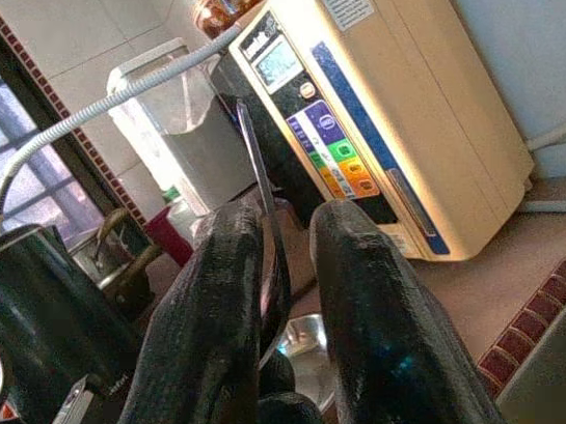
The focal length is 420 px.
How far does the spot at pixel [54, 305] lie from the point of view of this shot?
462 millimetres.

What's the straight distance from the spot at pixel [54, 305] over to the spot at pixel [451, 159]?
442 millimetres.

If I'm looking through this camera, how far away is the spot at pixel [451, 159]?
344 millimetres.

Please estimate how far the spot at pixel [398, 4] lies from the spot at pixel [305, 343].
303 millimetres.

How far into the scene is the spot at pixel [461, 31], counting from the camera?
381 millimetres.

